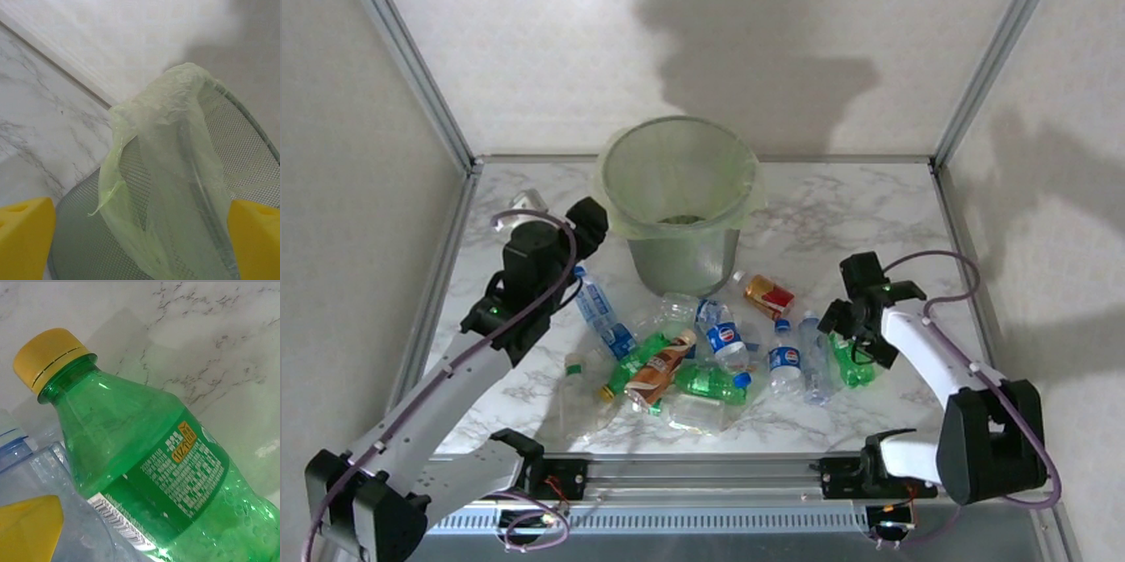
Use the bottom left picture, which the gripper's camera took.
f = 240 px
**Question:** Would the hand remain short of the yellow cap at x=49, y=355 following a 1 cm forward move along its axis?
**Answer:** Yes.

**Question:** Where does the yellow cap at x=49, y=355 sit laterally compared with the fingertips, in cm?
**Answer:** 4.9 cm left.

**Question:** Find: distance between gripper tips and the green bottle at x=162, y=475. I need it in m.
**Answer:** 0.016 m.

